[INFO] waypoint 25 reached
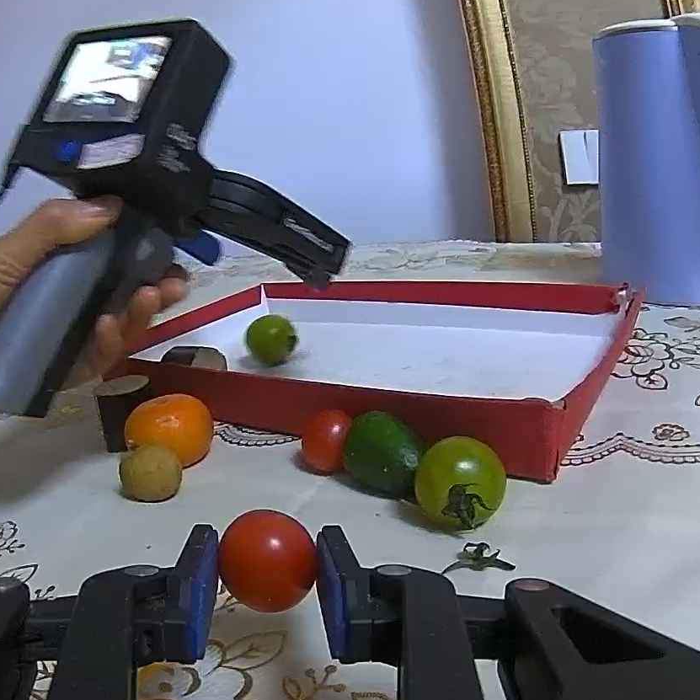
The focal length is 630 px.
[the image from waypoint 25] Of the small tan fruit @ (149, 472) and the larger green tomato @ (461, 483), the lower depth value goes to the larger green tomato.
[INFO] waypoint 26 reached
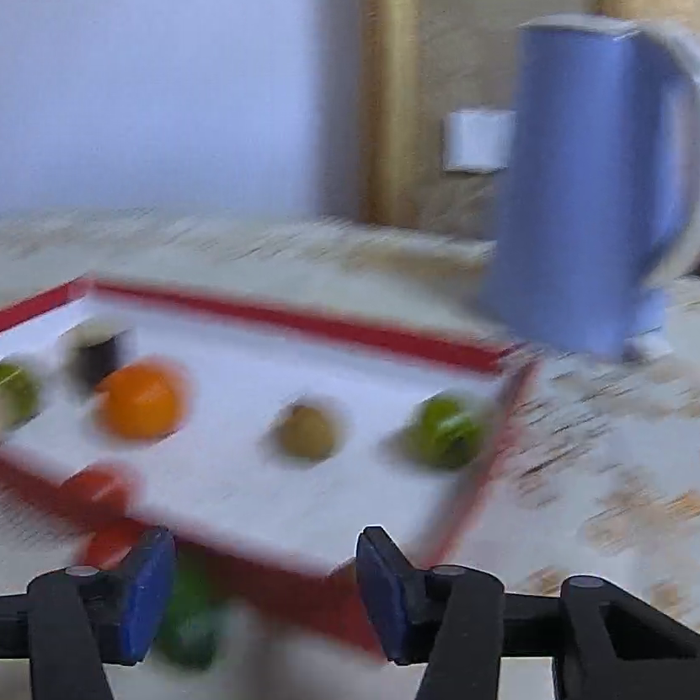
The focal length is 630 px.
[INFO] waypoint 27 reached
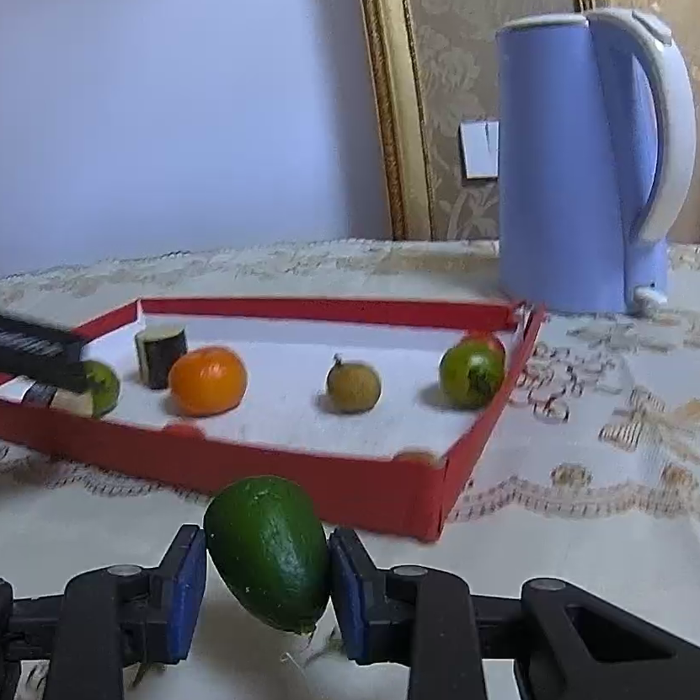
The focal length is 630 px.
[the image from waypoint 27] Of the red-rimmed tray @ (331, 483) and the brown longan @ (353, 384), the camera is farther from the brown longan.
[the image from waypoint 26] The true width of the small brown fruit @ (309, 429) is 0.03 meters.
